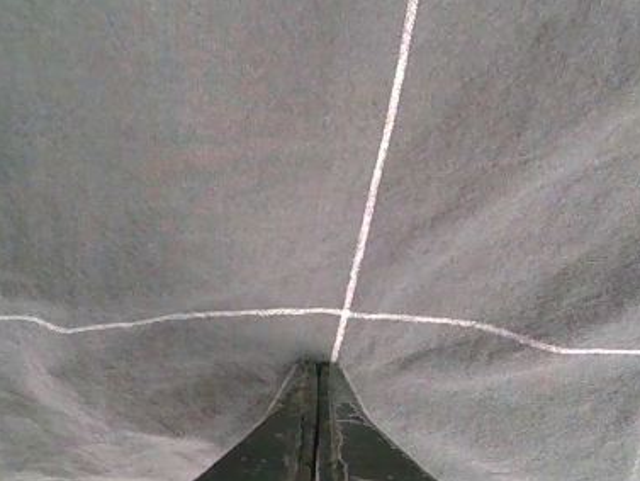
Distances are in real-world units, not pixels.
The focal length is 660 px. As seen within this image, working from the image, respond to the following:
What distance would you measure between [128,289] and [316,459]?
6.1 centimetres

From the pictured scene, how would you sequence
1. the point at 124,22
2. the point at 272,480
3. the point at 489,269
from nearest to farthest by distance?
1. the point at 272,480
2. the point at 124,22
3. the point at 489,269

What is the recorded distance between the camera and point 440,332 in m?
0.136

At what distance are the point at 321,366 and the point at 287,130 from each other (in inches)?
2.11

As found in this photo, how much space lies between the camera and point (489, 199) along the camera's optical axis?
0.385ft

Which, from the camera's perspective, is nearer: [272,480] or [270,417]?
[272,480]

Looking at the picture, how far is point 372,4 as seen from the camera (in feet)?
0.327

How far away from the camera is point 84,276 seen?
132mm

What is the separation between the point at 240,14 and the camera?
10.2cm

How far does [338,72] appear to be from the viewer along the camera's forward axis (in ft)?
0.348

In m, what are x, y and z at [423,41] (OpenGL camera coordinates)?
(0.016, 0.030, -0.102)

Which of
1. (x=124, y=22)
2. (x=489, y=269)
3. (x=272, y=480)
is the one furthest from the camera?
(x=489, y=269)

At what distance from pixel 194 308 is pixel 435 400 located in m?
0.057

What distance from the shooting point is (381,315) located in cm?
13.5

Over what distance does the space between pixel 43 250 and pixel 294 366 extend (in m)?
0.056

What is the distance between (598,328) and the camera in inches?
5.22

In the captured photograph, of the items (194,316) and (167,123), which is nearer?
(167,123)

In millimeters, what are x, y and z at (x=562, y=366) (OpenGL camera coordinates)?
(52, -27, -139)

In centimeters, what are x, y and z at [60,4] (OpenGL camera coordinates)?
(-3.9, 3.5, -10.3)

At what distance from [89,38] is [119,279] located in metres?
0.048

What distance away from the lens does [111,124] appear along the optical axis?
11.4cm

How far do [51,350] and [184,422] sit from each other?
0.035 meters
